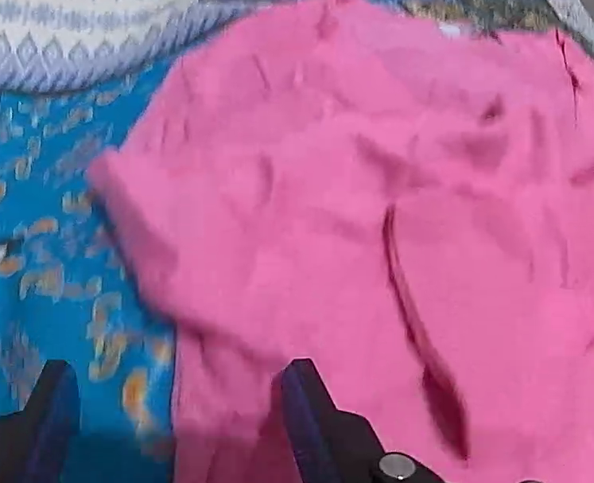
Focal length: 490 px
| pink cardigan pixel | (417, 253) |
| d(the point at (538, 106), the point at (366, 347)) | 13.6 cm. |
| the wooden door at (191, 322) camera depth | Wooden door not found. |
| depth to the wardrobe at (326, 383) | Not in view. |
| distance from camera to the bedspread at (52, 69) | 26.8 cm. |
